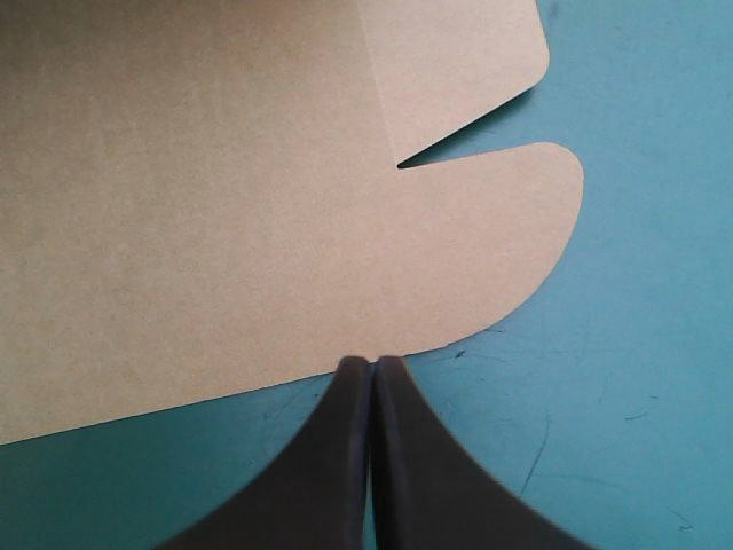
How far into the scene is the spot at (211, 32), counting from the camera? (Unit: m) 0.339 m
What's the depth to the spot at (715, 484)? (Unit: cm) 28.7 cm
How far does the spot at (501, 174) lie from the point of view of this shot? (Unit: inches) 12.6 in
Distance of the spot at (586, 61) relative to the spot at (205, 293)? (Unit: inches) 10.1 in
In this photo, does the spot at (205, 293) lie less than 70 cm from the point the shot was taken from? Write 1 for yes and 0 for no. 1
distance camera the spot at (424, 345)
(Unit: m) 0.301 m
